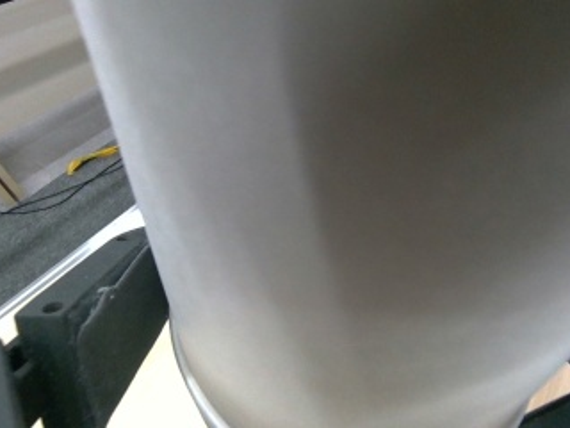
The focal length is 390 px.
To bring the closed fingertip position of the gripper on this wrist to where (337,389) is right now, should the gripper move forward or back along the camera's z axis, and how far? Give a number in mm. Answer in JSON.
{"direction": "back", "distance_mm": 49}

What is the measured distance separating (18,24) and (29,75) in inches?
6.12

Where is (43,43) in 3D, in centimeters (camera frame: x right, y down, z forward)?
(-76.3, -54.0, 125.7)

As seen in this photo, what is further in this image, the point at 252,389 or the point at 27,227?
the point at 27,227

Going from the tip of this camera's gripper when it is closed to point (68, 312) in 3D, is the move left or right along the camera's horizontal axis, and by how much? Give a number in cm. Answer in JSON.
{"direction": "left", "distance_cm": 5.2}

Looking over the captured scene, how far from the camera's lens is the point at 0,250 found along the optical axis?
126.3 cm

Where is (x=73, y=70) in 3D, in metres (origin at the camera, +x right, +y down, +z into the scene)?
(-0.736, -0.502, 1.383)

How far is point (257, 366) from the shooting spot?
0.217 ft

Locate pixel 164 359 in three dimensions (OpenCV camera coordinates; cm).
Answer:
(-11.4, 13.9, 37.5)

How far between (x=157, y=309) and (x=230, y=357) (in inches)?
0.99

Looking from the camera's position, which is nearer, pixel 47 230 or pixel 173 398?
pixel 173 398

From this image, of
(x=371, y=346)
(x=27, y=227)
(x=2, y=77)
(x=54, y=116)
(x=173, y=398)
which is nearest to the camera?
(x=371, y=346)

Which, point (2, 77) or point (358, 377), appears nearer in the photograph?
point (358, 377)

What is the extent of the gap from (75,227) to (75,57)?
0.59 meters

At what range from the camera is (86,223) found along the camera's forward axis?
1336 millimetres

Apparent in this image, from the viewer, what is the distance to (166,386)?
0.36 meters

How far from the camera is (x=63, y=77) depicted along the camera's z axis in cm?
136.2

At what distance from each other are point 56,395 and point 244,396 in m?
0.03

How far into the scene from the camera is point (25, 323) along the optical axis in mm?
64

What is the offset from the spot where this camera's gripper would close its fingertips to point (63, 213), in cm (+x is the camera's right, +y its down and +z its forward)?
(-77.9, -1.0, 125.5)

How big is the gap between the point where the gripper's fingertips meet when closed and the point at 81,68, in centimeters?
157.2

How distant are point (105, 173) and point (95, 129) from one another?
0.992ft

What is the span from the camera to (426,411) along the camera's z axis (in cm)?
6.5

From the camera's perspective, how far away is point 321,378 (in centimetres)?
6.2

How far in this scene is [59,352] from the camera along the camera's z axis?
6.5cm

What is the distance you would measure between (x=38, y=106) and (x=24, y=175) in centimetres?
29.3

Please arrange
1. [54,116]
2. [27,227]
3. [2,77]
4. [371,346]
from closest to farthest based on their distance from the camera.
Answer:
[371,346] → [2,77] → [27,227] → [54,116]
